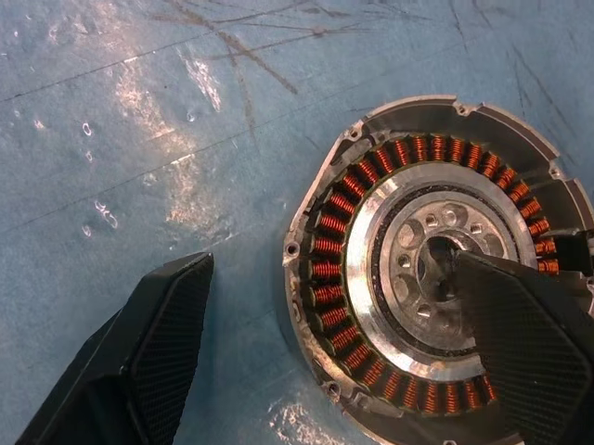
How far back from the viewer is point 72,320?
0.315ft

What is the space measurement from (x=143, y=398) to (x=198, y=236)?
0.055 m

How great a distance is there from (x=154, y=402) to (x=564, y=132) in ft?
0.599

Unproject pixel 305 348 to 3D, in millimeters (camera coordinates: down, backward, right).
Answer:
(32, -92, 3)

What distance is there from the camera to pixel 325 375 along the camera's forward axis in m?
0.093

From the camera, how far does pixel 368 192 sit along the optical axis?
0.341 feet

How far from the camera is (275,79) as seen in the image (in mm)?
125

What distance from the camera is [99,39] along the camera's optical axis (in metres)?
0.113

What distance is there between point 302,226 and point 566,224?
81mm

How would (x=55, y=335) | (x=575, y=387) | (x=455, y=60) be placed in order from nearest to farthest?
(x=575, y=387) → (x=55, y=335) → (x=455, y=60)

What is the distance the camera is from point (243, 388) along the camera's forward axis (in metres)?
0.104

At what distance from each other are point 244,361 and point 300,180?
0.193 feet

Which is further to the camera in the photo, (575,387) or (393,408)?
(393,408)

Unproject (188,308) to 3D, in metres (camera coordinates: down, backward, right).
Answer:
(0.019, -0.081, -0.023)

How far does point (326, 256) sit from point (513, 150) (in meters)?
0.067

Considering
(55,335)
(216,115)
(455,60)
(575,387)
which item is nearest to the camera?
(575,387)

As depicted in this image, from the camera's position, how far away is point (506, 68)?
15.3 centimetres

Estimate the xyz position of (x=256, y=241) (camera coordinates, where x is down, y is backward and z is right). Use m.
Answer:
(0.006, -0.113, -0.011)

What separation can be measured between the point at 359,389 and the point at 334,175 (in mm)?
58

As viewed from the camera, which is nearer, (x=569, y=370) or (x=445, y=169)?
(x=569, y=370)

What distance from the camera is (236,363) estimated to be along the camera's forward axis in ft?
0.343

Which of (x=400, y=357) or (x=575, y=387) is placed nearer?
(x=575, y=387)

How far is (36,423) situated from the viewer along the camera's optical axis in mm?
53
